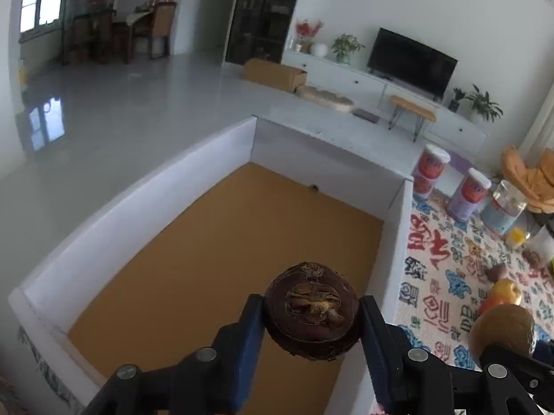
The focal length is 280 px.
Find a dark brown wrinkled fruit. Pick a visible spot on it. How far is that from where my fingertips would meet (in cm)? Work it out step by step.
Where the fingertips would meet: at (309, 303), depth ≈ 13.1 cm
Dark brown wrinkled fruit: at (312, 305), depth ≈ 10.3 cm
Forward = object depth - fingertip depth = 10.3 - 13.1 = -2.8 cm
Right of the fingertips ≈ 0.1 cm
Down from the fingertips ≈ -0.6 cm
Straight-line distance = √(forward² + right² + down²) = √((-2.8)² + 0.1² + (-0.6)²) = 2.9 cm
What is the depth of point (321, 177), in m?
0.490
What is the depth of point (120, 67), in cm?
246.0
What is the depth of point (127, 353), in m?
0.226
